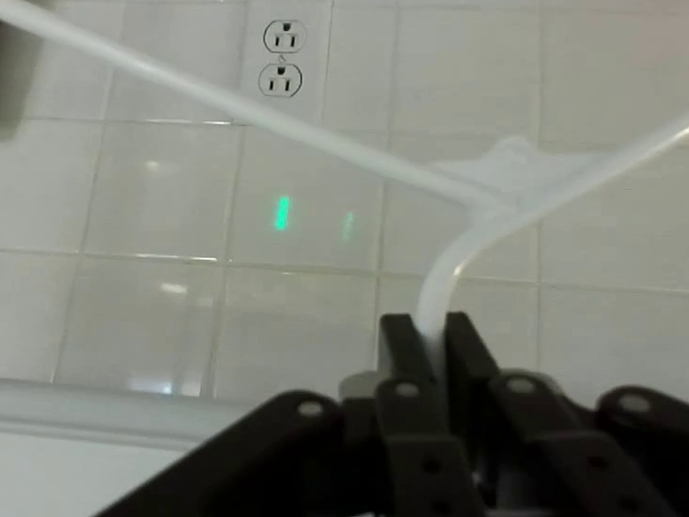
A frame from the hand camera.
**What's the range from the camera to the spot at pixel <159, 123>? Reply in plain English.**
From the viewpoint of this photo, the spot at pixel <159, 123> is 54.6 centimetres away.

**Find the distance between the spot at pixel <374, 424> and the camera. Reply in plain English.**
The distance from the camera to the spot at pixel <374, 424> is 12.2 centimetres.

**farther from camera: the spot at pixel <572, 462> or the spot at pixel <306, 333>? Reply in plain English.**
Comparing the spot at pixel <572, 462> with the spot at pixel <306, 333>, the object at greater depth is the spot at pixel <306, 333>.

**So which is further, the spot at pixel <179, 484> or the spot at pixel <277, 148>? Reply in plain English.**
Between the spot at pixel <179, 484> and the spot at pixel <277, 148>, the greater distance from the camera belongs to the spot at pixel <277, 148>.

